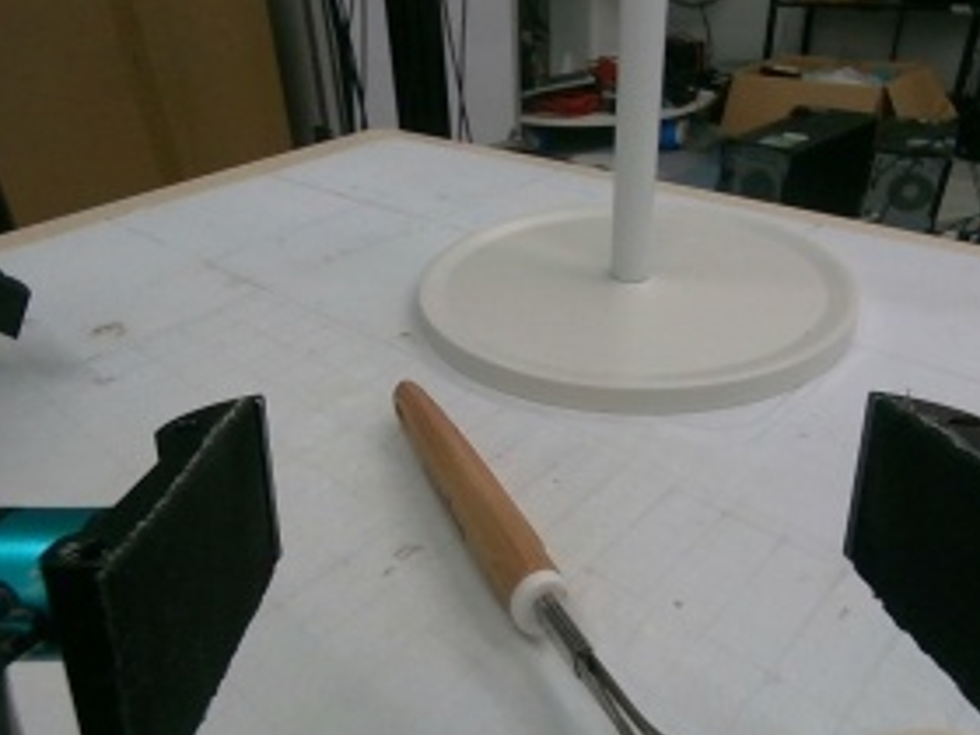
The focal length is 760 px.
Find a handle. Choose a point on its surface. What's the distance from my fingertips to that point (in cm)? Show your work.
Where the fingertips would meet: at (544, 452), depth ≈ 11.2 cm
Handle: at (523, 575), depth ≈ 19.6 cm
Ahead = object depth - fingertip depth = 19.6 - 11.2 = 8.4 cm
Right of the fingertips ≈ 0.1 cm
Down from the fingertips ≈ 3.7 cm
Distance = √(ahead² + right² + down²) = √(8.4² + 0.1² + 3.7²) = 9.2 cm
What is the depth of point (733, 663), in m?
0.197
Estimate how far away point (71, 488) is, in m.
0.278
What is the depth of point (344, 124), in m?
1.495
